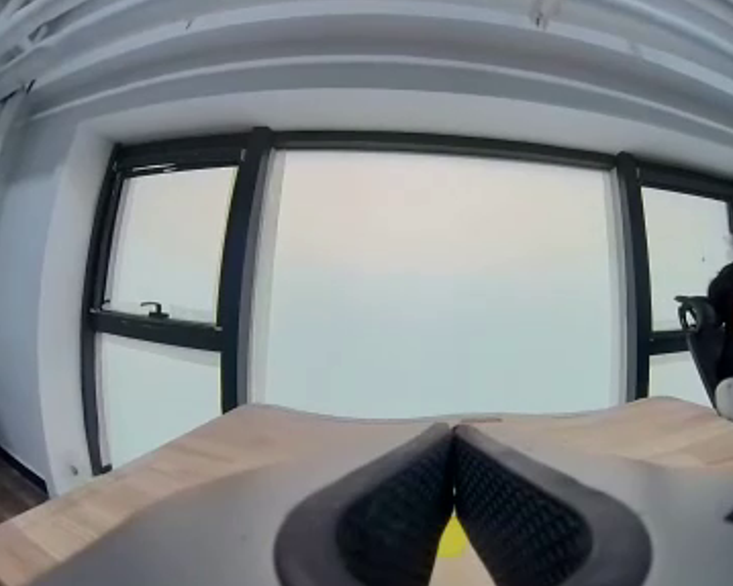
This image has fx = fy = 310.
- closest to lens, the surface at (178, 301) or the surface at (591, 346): surface at (591, 346)
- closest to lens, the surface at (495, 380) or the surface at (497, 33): surface at (497, 33)
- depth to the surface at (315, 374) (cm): 122.8
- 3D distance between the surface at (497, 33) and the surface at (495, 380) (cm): 129.7
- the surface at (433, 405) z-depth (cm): 114.4
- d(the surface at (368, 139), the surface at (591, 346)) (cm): 127.5
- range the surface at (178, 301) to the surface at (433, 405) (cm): 115.0
